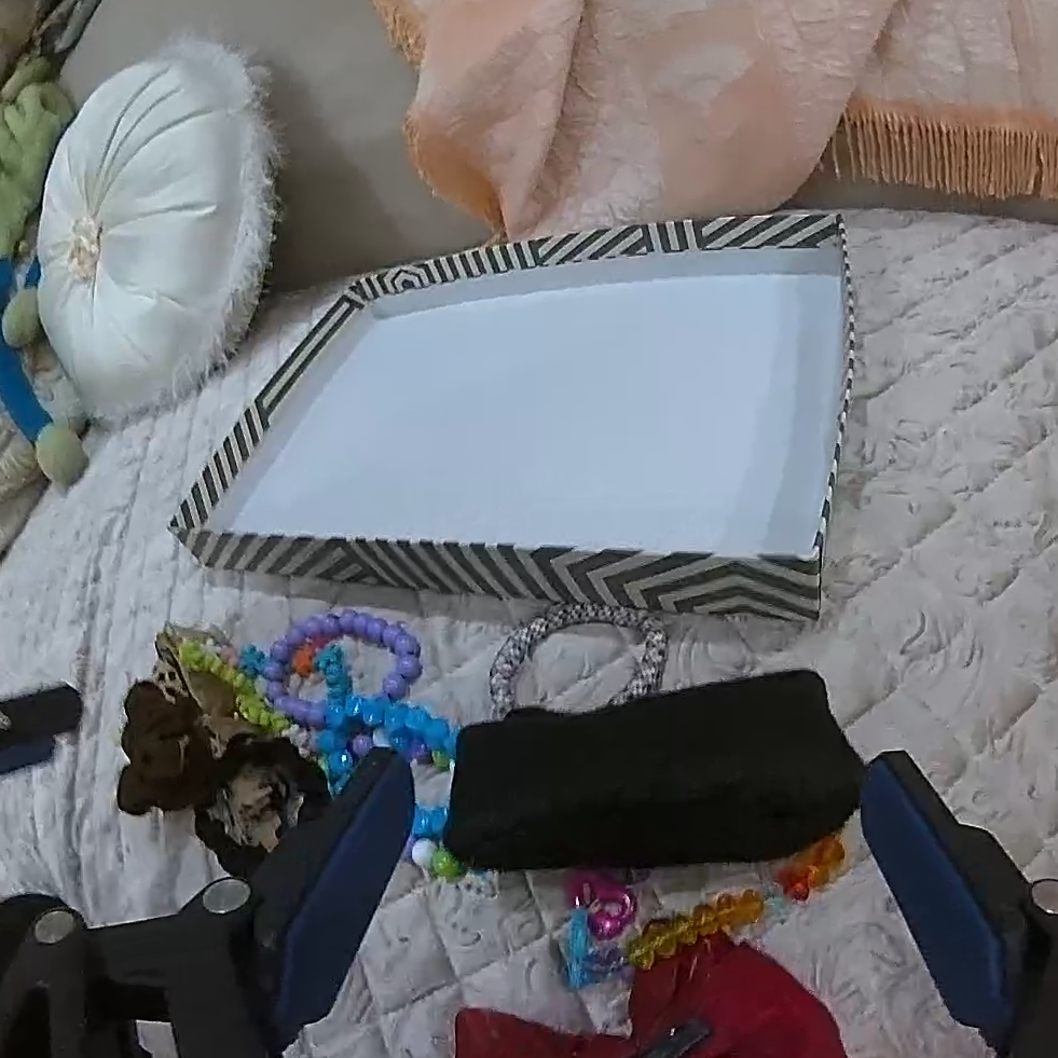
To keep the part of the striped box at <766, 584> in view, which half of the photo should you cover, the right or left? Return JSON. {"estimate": "left"}
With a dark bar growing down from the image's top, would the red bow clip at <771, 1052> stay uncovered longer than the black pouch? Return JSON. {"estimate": "yes"}
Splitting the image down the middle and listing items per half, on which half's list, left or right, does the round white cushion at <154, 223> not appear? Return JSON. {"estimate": "right"}
